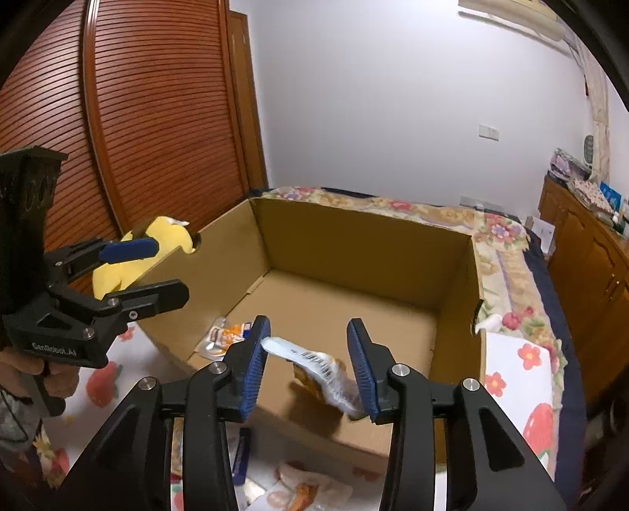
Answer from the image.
Prompt: Would point (407, 88) be more than 270 centimetres from the camera in this shot?
Response: No

Prompt: how far is it point (333, 96) to the packet located at (318, 363)
Answer in a sentence.
Response: The vector from point (333, 96) to the packet located at (318, 363) has a length of 201 centimetres.

Prompt: In this picture, how far from the camera is point (333, 96)? Answer in a sentence.
Response: The camera is separated from point (333, 96) by 159 centimetres.

